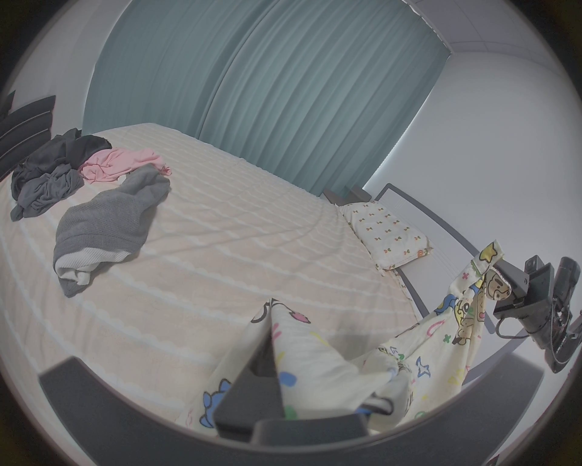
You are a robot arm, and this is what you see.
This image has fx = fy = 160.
Camera-to-point at [361, 98] range, in cm? Reply in plain English.
Looks like 106.0 cm.
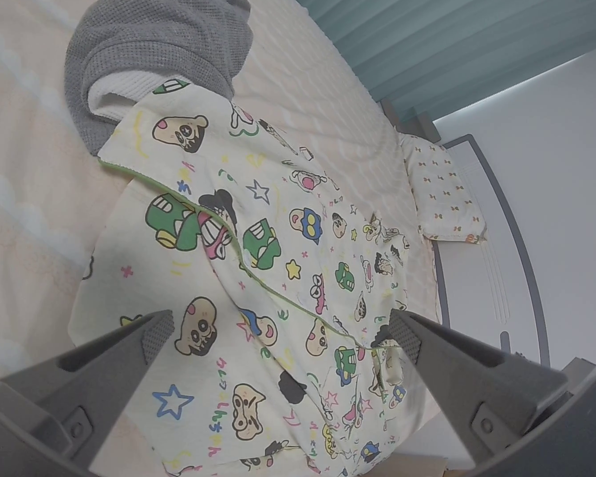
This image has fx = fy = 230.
Camera-to-point at [123, 116] range, in cm? Reply in plain English.
Looks like 12.1 cm.
